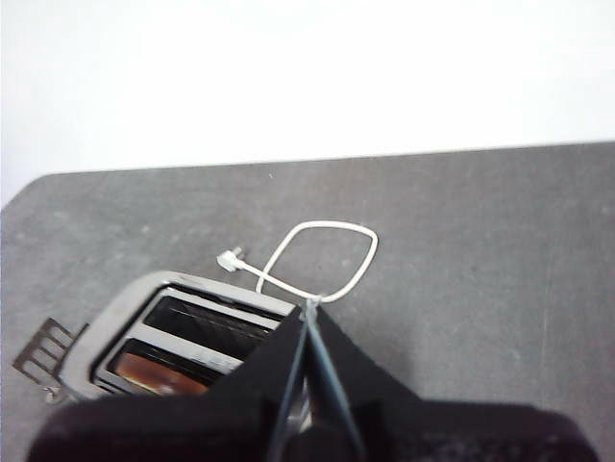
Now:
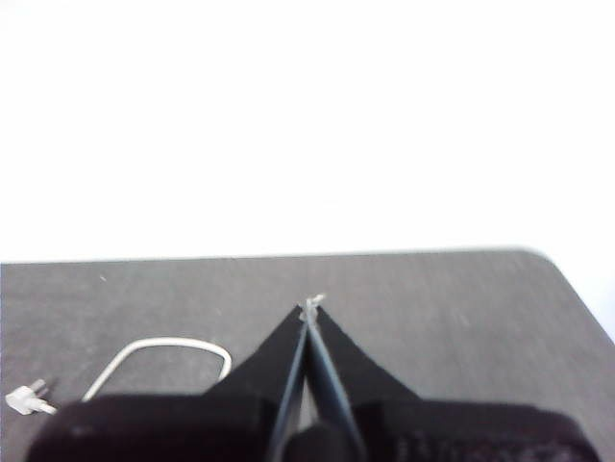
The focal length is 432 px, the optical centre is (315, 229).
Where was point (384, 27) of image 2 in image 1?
out of view
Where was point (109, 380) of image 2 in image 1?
[285, 250]
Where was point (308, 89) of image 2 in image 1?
out of view
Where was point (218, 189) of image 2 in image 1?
[362, 92]
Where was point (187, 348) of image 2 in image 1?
[342, 229]
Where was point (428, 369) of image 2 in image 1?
[561, 251]
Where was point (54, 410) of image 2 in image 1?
[250, 268]
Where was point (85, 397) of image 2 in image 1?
[268, 264]
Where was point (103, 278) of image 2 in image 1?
[271, 176]
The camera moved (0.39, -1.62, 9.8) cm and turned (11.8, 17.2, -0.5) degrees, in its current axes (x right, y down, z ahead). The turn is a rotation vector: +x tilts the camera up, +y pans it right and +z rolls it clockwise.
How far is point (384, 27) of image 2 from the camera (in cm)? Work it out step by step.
Same point in image 1: out of view, so can't triangulate
Depth by eye ≈ 58.4 cm
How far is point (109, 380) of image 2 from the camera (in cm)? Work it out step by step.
Same point in image 1: (285, 250)
Lens distortion: small
Without the rotation = (285, 250) rotated by (-11.8, -17.2, 0.5) degrees = (143, 346)
Parallax in x = 143 − 109 = 34 px
Pixels from centre = 143 − 315 = -172 px
Depth = (focal length × move right − pixels from centre × move ahead) ÷ parallax = (432 × 0.39 − (-172) × 9.8) ÷ 34 = (168.48 − (-1685.6)) ÷ 34 = 1854.08 ÷ 34 = 54.5 cm
